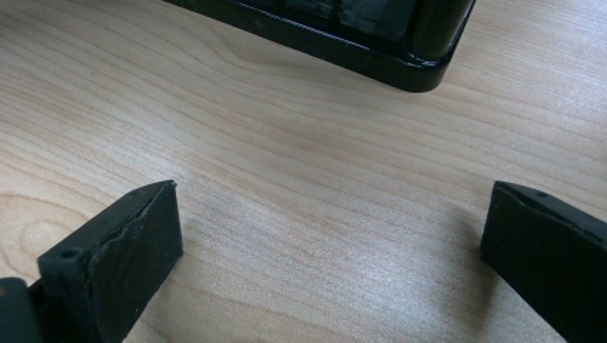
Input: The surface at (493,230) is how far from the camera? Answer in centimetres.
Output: 8 cm
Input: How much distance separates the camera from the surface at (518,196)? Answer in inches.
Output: 3 in
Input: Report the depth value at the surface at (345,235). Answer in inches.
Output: 4 in
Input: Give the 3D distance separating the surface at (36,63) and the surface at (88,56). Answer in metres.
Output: 0.02 m
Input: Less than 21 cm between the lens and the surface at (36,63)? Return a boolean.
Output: true
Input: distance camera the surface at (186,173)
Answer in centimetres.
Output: 11 cm
